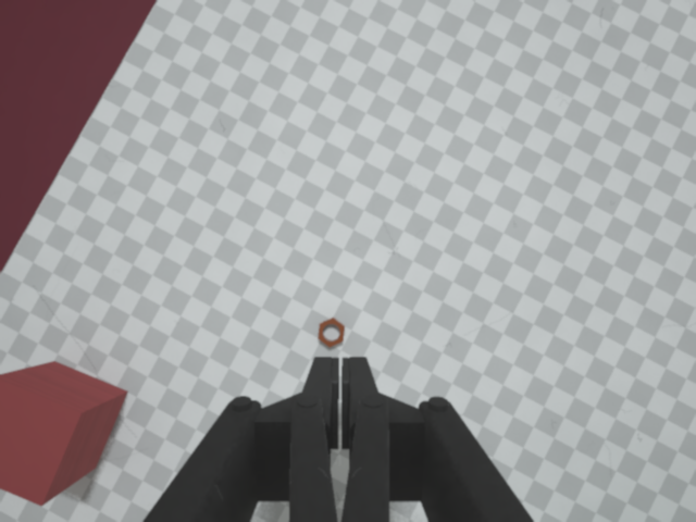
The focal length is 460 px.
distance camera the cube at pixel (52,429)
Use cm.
19 cm.

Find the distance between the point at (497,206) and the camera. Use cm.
24 cm.

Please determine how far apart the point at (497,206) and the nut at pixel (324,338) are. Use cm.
11 cm.

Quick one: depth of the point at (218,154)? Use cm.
24 cm.

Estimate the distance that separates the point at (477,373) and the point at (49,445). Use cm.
20 cm.

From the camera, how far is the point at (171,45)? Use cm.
25 cm.

